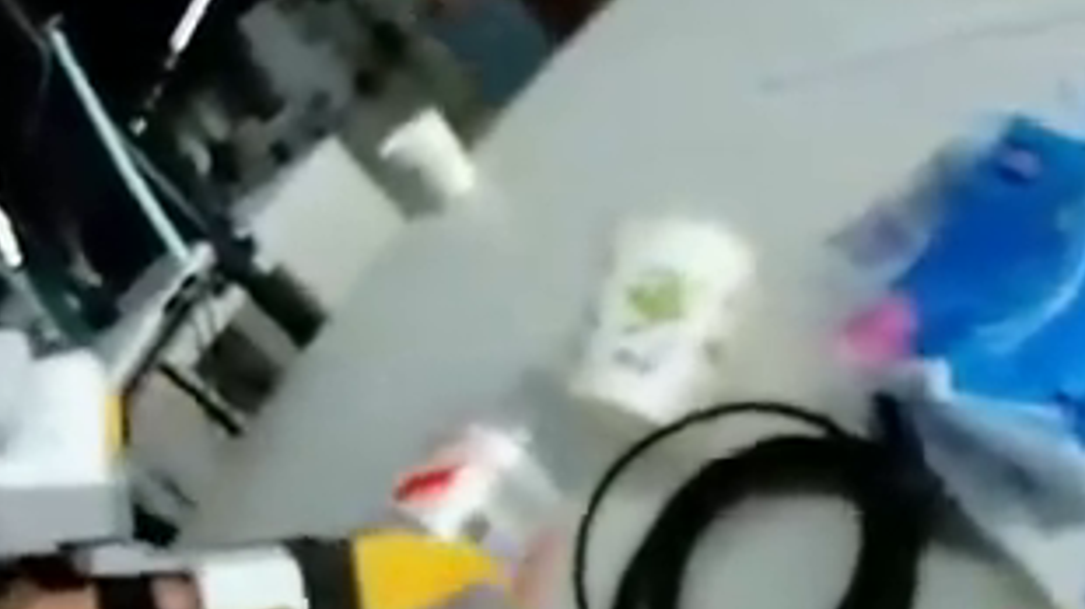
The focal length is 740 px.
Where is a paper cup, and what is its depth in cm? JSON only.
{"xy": [670, 306], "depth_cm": 27.5}
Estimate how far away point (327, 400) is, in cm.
57.1
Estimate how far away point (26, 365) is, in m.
0.178
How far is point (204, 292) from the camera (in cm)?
57.4
